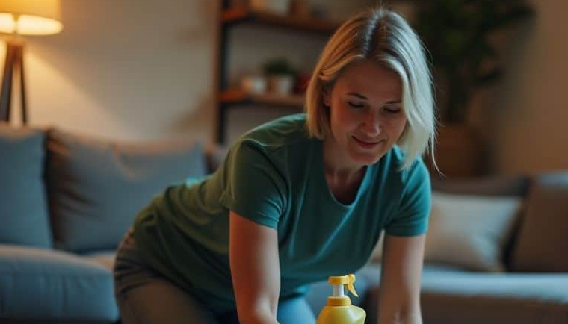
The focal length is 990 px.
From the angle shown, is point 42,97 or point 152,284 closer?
point 152,284

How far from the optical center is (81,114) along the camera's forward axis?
13.5 ft

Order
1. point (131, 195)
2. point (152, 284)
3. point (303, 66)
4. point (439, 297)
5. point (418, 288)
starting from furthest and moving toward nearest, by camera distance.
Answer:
point (303, 66) → point (131, 195) → point (439, 297) → point (152, 284) → point (418, 288)

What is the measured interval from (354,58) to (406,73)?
0.32ft

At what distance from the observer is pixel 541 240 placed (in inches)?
138

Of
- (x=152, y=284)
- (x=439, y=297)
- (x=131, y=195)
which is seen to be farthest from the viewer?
(x=131, y=195)

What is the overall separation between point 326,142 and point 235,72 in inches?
101

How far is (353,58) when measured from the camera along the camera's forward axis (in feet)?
5.77

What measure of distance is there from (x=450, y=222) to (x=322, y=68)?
1971 mm

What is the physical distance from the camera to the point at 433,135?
1.86 meters

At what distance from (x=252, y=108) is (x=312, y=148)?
2.61 meters

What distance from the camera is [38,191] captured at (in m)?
3.41

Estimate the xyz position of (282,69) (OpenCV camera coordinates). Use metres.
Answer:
(0.00, -0.40, 4.33)

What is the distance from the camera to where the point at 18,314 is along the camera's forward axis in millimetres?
2719

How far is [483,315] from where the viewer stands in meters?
2.73

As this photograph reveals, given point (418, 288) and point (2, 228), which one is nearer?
point (418, 288)

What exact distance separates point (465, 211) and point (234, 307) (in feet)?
5.28

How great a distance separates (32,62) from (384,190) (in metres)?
2.39

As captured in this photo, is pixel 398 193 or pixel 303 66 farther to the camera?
pixel 303 66

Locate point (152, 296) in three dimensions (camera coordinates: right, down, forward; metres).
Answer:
(-0.30, 0.31, 2.30)

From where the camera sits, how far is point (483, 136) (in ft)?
15.3

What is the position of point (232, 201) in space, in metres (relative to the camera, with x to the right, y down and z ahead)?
(-0.09, 0.07, 1.82)

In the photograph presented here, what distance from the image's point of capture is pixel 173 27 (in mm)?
4310
